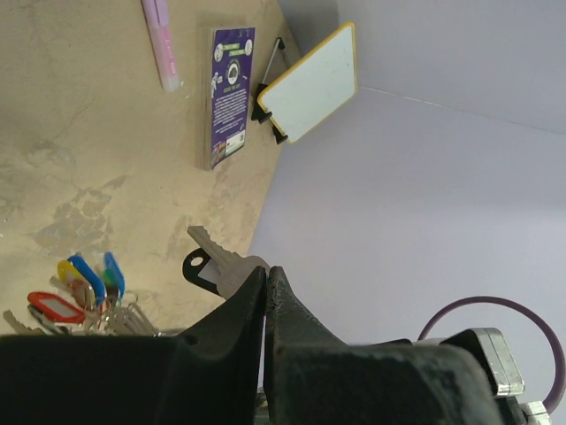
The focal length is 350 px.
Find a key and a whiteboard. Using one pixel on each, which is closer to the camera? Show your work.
Key: pixel (234, 267), depth ≈ 15.7 cm
Whiteboard: pixel (321, 81), depth ≈ 69.1 cm
Depths: 15.7 < 69.1
Closer: key
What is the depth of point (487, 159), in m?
0.83
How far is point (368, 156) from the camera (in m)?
0.89
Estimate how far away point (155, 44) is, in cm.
36.7
